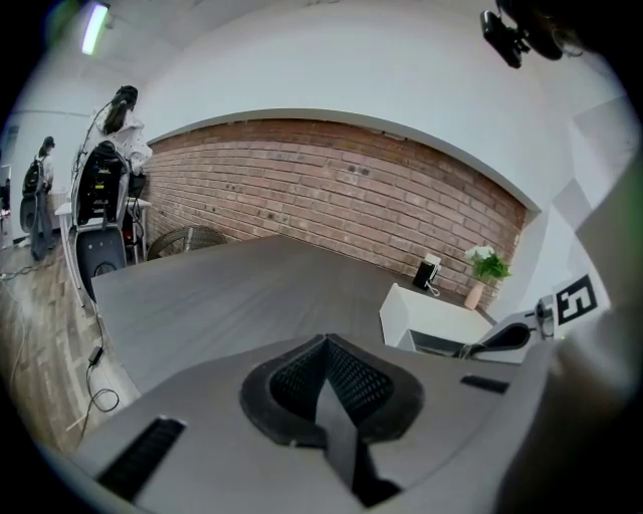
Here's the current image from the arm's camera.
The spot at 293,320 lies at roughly 0.249 metres from the camera.
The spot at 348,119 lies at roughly 0.571 metres from the camera.
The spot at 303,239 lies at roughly 0.829 metres from the camera.
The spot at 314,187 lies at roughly 0.757 metres from the camera.
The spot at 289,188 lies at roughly 0.786 metres from the camera.
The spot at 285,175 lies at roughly 0.775 metres from the camera.
